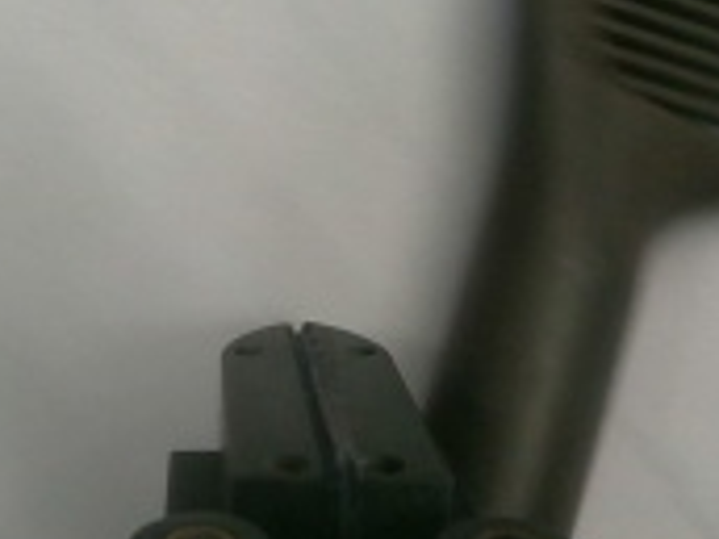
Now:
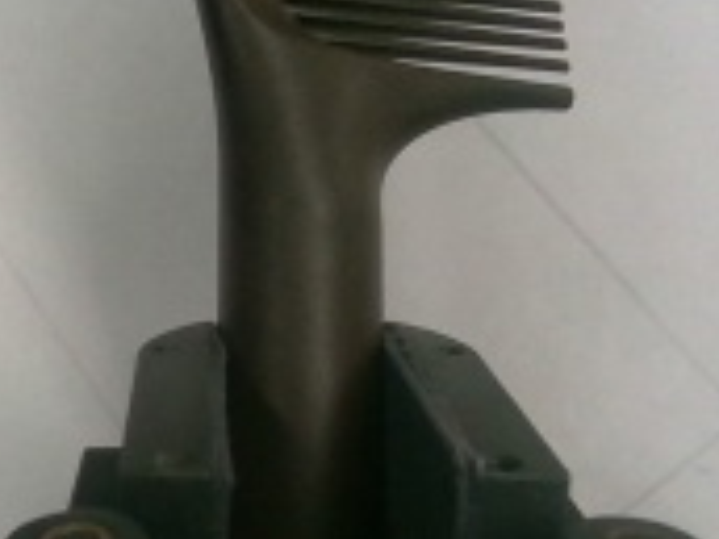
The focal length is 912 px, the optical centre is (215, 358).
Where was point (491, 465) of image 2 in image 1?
on the gripper
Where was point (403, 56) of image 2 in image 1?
moved
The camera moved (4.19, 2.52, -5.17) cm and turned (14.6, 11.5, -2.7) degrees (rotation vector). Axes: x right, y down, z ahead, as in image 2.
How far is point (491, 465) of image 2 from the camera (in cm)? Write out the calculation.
Same point in image 1: it moves with the camera, so can't triangulate
Depth ≈ 7.2 cm
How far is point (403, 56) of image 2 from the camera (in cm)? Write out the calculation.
Same point in image 1: it moved, so can't triangulate
Depth ≈ 9.1 cm
